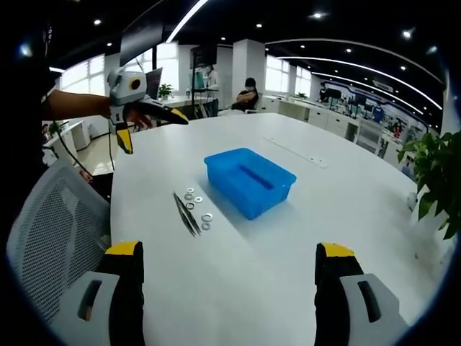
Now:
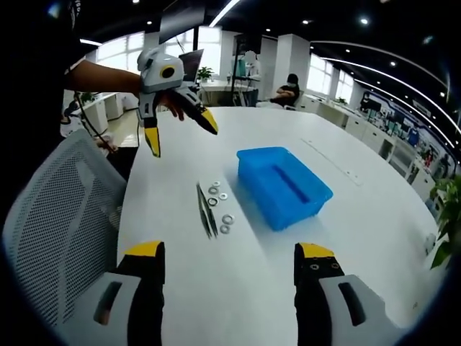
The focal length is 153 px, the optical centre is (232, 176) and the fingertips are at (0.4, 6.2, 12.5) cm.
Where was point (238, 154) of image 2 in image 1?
[205, 161]
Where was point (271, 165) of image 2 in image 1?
[237, 165]
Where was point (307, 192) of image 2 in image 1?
[272, 180]
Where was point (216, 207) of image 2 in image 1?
[194, 209]
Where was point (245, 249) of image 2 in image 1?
[227, 240]
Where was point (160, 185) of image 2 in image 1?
[139, 200]
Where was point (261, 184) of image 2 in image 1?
[231, 183]
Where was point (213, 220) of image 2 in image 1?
[194, 221]
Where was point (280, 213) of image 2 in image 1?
[251, 203]
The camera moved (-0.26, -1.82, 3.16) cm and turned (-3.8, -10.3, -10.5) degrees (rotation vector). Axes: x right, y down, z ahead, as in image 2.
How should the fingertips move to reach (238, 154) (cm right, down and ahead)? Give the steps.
Match in image 1: (205, 161)
Lens distortion: small
With the camera's turn undone = (205, 161) rotated by (3.8, 10.3, 10.5) degrees = (237, 149)
Disparity in y = 149 - 154 = -5 px, too small to triangulate
Estimated depth ≈ 29.4 cm
Right of the camera = (x - centre x) × depth / focal length = (238 - 232) × 29.4 / 153 = 1.2 cm
Down from the camera = (y - centre y) × depth / focal length = (154 - 176) × 29.4 / 153 = -4.2 cm
Offset = (right, down, depth) - fingertips = (1.2, -4.2, 29.4) - (0.4, 6.2, 12.5) = (0.8, -10.4, 16.9) cm
Would closing now pinch that exact spot? no
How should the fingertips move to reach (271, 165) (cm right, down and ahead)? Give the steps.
Match in image 1: (237, 165)
Lens distortion: small
With the camera's turn undone = (237, 165) rotated by (3.8, 10.3, 10.5) degrees = (268, 158)
Disparity in y = 158 - 165 = -7 px, too small to triangulate
Estimated depth ≈ 35.2 cm
Right of the camera ≈ 9.2 cm
Down from the camera ≈ -2.5 cm
Offset = (right, down, depth) - fingertips = (9.2, -2.5, 35.2) - (0.4, 6.2, 12.5) = (8.8, -8.7, 22.7) cm
Would closing now pinch that exact spot? no
